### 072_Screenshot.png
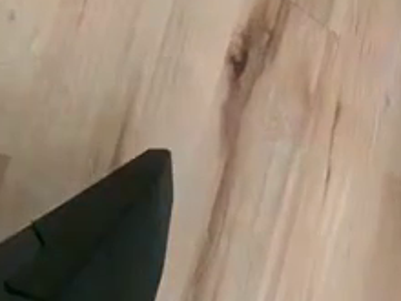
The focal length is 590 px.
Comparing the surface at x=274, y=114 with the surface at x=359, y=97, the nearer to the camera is the surface at x=274, y=114.
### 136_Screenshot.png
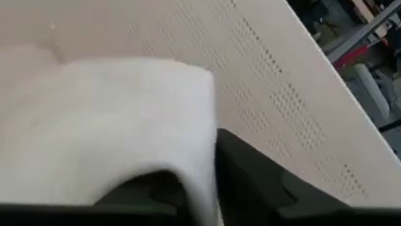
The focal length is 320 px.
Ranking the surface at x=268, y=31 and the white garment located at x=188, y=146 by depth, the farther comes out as the surface at x=268, y=31.
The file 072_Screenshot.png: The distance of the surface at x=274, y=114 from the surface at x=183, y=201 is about 3.8 cm.
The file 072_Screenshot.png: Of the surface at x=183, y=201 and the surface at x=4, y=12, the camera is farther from the surface at x=183, y=201.
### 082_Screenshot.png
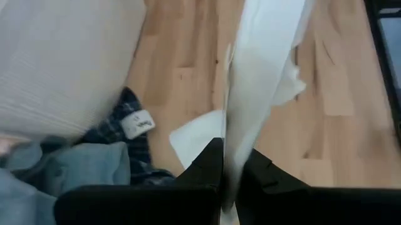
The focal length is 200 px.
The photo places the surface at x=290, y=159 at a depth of 31.1 cm.
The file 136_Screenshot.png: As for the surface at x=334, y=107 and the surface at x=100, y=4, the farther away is the surface at x=100, y=4.
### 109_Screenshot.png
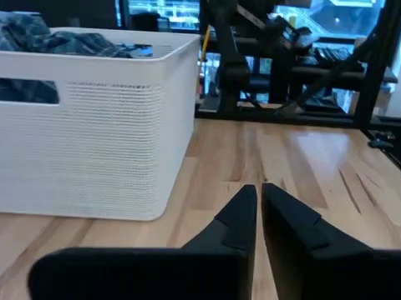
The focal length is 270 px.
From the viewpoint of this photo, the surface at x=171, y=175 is 41.1 cm away.
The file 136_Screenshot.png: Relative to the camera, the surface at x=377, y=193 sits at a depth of 21.5 cm.
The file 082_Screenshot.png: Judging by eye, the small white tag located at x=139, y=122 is 34.1 cm from the camera.
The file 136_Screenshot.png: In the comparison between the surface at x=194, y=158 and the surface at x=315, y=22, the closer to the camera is the surface at x=194, y=158.
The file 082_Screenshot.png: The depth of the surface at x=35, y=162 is 22.9 cm.
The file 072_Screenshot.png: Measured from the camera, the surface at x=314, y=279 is 18.0 cm away.
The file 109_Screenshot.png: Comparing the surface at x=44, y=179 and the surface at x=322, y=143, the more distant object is the surface at x=322, y=143.
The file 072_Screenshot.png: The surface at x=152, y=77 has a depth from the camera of 12.7 cm.
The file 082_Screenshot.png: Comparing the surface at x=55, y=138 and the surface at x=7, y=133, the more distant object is the surface at x=55, y=138.
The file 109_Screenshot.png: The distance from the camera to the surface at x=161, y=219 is 37.5 cm.
